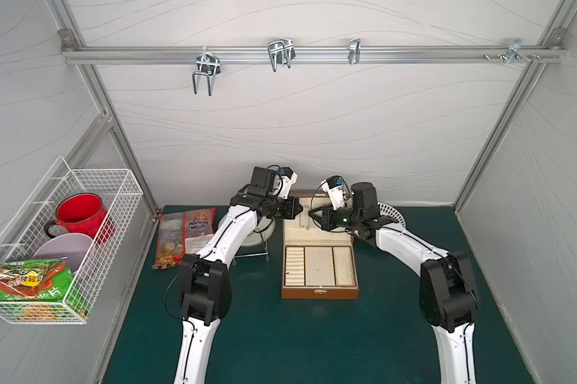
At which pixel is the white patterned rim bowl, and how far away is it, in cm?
(384, 209), 120.1 cm
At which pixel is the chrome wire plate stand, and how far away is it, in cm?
(266, 254), 106.8 cm
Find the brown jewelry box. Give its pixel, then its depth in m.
(319, 264), 0.999 m
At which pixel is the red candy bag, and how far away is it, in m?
(180, 234), 1.095 m
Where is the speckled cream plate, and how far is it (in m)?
(263, 229), 0.904 m
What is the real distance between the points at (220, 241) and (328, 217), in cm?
33.4
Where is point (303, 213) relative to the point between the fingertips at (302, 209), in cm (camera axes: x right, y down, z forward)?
0.3, 1.3, 0.8
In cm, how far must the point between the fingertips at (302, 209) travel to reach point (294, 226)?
7.1
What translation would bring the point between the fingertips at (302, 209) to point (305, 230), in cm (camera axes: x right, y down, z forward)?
1.0, 6.7, 5.0
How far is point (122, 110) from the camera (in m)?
0.958
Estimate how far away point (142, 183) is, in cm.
113.9
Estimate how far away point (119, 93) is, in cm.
91.5
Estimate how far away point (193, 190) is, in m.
1.183
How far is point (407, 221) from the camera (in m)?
1.153
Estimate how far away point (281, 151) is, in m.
1.091
